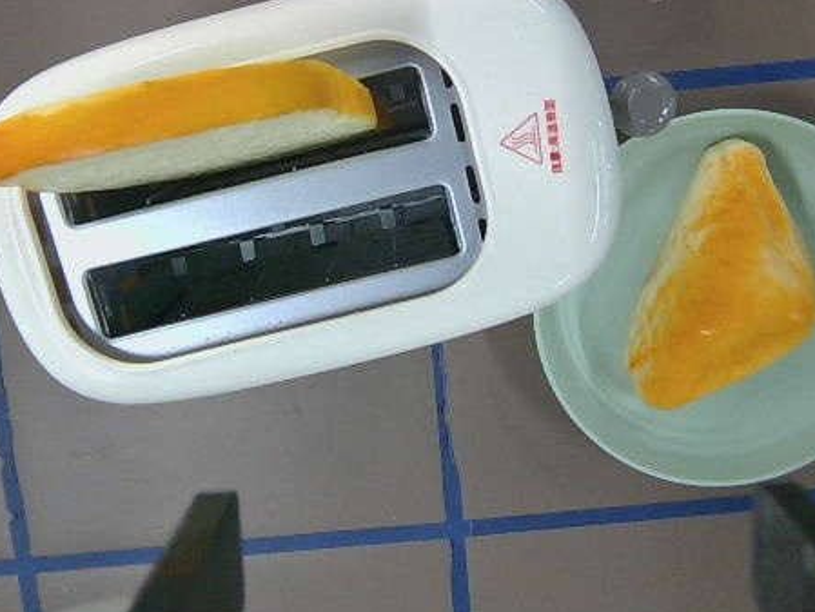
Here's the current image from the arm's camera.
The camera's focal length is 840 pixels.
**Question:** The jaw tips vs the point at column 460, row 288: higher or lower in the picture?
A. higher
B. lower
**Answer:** B.

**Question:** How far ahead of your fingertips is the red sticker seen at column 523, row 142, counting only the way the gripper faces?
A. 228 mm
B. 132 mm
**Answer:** B.

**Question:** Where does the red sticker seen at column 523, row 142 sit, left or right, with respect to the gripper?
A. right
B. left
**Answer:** A.

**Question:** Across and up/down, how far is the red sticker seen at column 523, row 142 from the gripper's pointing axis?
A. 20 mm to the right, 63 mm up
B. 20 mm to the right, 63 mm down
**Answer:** A.

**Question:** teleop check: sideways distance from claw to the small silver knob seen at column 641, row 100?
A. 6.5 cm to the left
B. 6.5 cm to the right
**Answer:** B.

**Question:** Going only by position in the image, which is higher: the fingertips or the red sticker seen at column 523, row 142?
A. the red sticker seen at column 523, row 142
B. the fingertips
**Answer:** A.

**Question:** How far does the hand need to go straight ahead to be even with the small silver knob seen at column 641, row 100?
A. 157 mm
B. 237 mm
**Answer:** A.

